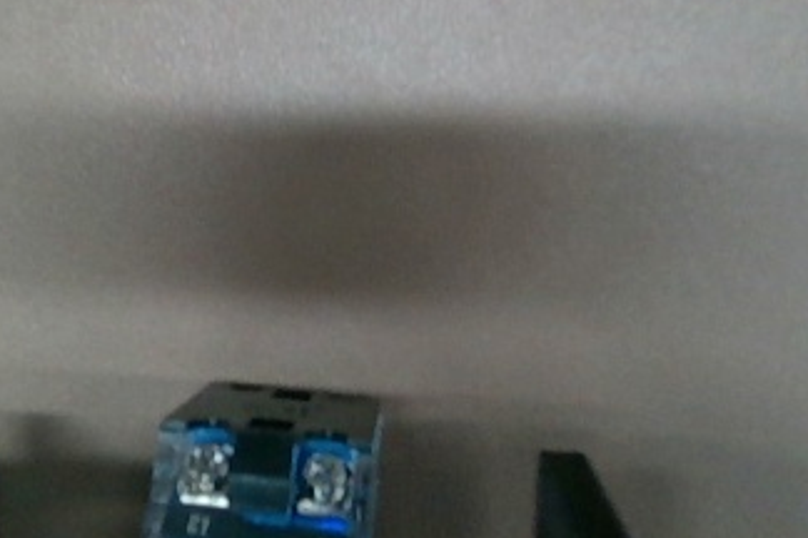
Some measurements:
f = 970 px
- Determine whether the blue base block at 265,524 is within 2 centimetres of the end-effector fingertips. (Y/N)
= N
